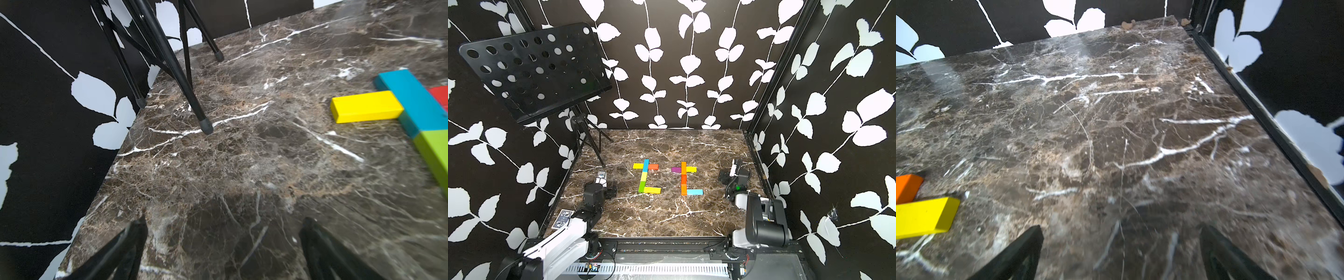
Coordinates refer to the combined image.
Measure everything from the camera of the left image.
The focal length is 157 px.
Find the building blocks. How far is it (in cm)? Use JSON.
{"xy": [366, 108], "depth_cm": 18.3}
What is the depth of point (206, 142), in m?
0.247
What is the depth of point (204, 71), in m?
0.369
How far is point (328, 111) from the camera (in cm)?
21.2
